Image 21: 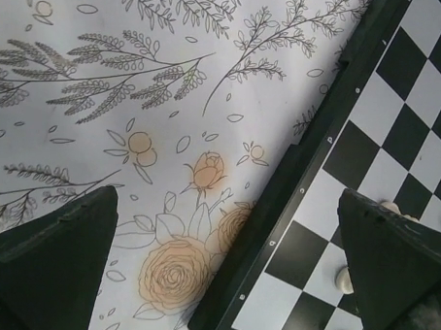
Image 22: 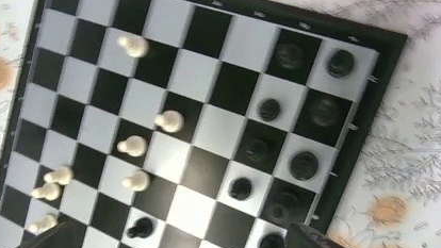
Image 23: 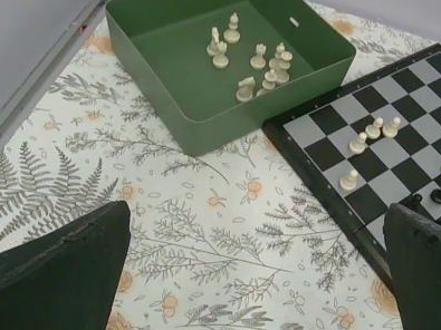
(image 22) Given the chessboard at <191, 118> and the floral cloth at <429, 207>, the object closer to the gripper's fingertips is the chessboard.
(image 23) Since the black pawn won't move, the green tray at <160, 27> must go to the right in the image to meet it.
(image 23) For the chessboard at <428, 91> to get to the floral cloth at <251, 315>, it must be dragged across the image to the left.
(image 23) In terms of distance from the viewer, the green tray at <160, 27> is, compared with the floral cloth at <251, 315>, farther.
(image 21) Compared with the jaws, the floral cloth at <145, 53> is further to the left in the image.
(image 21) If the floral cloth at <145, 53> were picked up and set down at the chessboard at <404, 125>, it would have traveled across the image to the right.
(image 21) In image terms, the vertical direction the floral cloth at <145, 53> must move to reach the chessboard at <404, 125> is down.
